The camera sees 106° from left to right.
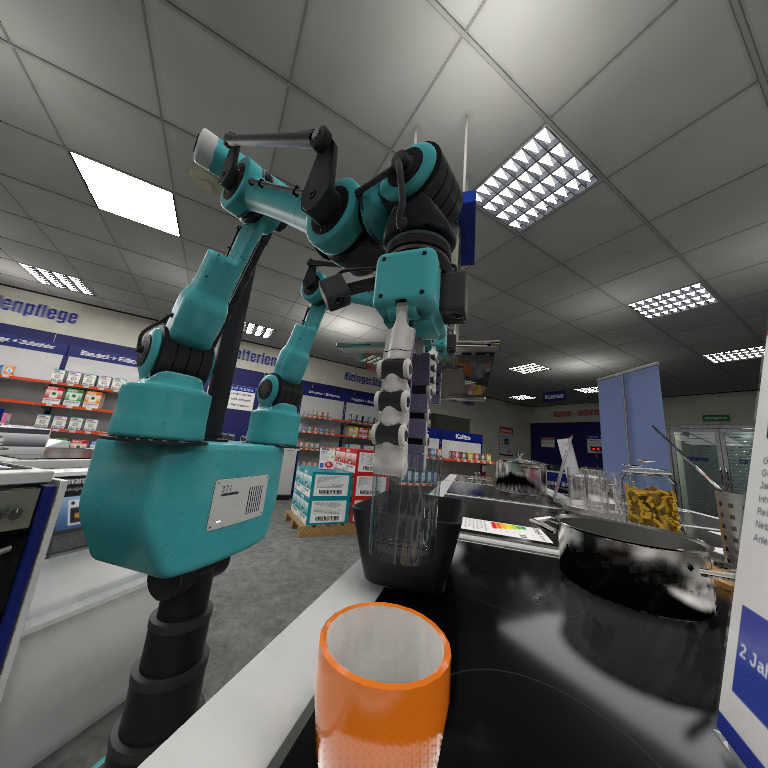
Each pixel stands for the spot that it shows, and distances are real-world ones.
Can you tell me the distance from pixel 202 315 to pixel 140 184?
2.702 m

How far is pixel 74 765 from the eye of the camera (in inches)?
36.76

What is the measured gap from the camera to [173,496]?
54.4 cm

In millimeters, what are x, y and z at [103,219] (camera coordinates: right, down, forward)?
(-2593, -1521, 2683)

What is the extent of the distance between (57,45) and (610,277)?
415.4 cm

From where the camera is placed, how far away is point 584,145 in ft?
5.552

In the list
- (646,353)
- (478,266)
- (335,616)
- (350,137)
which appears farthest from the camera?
(646,353)

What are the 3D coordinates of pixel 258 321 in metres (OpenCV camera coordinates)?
(-2.058, -1.025, 4.760)

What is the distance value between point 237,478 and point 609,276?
3566 millimetres

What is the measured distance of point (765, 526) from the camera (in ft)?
0.625

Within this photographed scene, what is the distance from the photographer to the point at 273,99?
5.268 feet

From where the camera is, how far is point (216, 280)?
1.785 feet

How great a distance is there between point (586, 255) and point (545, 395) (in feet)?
17.024

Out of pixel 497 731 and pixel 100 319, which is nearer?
pixel 497 731

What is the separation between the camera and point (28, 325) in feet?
14.055

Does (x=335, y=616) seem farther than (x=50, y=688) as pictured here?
No

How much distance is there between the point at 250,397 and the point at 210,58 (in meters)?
4.906

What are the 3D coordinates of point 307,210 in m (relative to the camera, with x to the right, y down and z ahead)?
(-0.082, -0.185, 0.310)

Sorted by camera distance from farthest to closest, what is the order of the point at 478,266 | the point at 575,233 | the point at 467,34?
the point at 478,266, the point at 575,233, the point at 467,34

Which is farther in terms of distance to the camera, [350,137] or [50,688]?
[350,137]

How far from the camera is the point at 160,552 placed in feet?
1.721

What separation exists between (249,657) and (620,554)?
1.858 m

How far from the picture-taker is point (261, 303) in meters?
4.101
